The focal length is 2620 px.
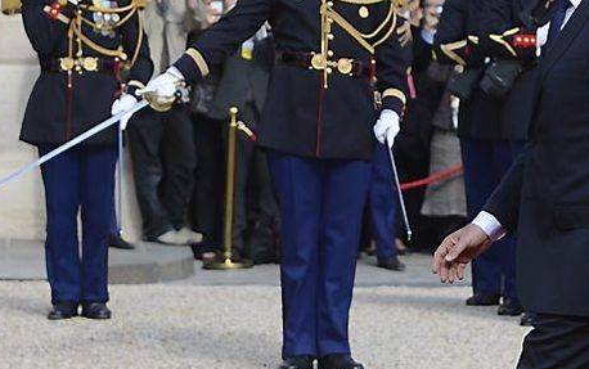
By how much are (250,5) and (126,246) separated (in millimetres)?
5449

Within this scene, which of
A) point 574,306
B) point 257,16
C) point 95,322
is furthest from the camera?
point 95,322

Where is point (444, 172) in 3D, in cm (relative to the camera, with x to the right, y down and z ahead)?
(91, -7, 1590)

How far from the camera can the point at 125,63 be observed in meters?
12.9

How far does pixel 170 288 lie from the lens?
46.3 ft

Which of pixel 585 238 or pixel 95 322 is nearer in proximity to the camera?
pixel 585 238

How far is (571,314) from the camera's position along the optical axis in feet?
19.2

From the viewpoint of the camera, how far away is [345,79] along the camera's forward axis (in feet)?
34.5

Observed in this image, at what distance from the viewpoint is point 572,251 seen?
587 centimetres

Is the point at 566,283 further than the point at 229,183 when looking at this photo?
No

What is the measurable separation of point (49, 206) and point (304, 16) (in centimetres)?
255

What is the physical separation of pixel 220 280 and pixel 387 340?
3.09 m

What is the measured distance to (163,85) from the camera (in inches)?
370

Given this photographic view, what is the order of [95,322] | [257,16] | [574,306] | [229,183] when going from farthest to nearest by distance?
[229,183]
[95,322]
[257,16]
[574,306]

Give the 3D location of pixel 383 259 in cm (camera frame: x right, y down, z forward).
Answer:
(52, 44, 1531)

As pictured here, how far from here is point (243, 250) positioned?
51.4 ft

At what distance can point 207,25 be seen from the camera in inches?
630

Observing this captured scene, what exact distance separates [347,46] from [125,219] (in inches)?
233

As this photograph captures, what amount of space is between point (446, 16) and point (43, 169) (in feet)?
7.73

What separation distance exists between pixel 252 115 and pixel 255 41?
524 millimetres

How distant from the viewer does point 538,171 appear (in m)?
5.96

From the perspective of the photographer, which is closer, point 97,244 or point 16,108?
point 97,244

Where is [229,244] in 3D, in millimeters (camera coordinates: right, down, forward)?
(-384, 358, 15482)
